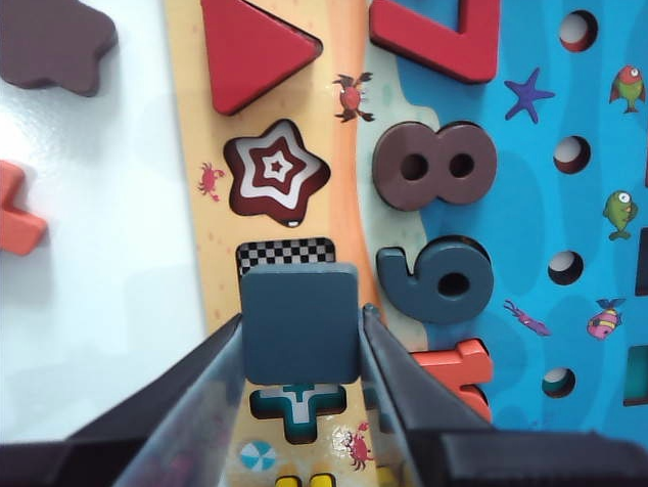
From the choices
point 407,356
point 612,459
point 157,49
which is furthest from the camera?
point 157,49

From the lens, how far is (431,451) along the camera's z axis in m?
0.066

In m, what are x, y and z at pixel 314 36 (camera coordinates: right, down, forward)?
(-0.003, -0.064, 0.144)

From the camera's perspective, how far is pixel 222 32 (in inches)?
5.39

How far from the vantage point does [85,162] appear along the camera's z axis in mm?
149

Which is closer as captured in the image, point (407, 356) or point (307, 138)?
point (407, 356)

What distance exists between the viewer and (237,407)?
0.124 m

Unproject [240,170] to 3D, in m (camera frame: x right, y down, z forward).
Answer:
(-0.028, -0.025, 0.156)

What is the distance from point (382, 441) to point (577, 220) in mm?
106

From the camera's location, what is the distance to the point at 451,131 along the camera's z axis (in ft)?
0.472

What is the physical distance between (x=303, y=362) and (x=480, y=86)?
0.101 metres

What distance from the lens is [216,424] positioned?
0.109 meters

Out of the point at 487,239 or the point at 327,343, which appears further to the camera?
the point at 487,239

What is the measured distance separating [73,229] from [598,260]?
0.581 feet

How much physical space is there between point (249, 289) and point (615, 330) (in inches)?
5.30

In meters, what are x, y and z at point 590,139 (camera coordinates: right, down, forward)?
(0.088, -0.034, 0.153)

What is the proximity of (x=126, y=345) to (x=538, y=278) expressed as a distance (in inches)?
5.71

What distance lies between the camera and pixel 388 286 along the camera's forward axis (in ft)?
0.513

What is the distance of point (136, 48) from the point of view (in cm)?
14.6

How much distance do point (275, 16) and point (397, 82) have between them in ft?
0.139

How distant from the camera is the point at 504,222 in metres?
0.158

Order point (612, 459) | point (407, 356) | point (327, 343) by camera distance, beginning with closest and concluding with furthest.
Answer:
1. point (612, 459)
2. point (407, 356)
3. point (327, 343)

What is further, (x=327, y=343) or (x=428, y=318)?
(x=428, y=318)
